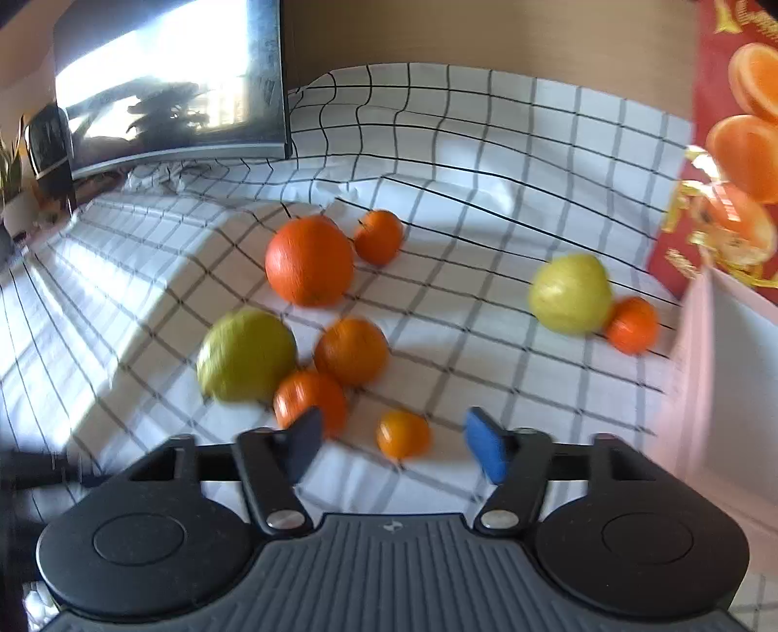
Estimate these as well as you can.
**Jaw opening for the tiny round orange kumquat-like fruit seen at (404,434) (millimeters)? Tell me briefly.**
32 millimetres

